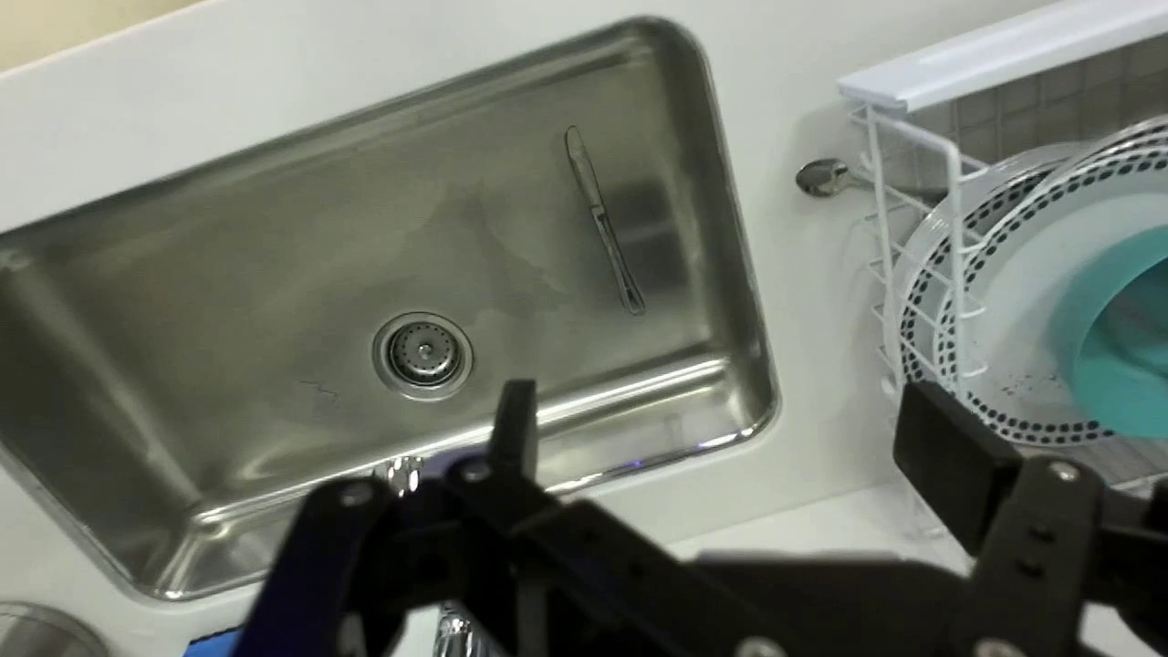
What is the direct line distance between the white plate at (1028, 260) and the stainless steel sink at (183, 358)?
approx. 83.6cm

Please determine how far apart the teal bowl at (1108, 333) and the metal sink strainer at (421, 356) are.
approx. 66.3cm

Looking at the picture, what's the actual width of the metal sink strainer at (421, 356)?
approx. 11.3cm

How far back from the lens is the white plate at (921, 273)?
approx. 54.6cm

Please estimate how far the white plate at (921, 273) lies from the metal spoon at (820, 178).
approx. 11.2cm

